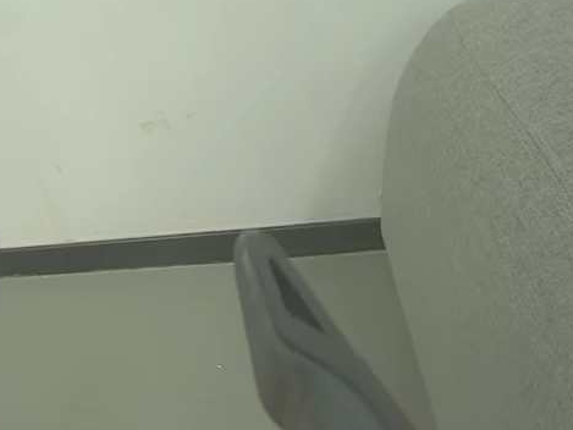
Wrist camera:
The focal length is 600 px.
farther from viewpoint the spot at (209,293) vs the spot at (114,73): the spot at (209,293)
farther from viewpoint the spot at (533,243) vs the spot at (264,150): the spot at (264,150)
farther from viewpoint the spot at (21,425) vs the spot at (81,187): the spot at (81,187)
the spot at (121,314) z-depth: 714 millimeters
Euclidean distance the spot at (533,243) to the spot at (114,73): 436 millimeters
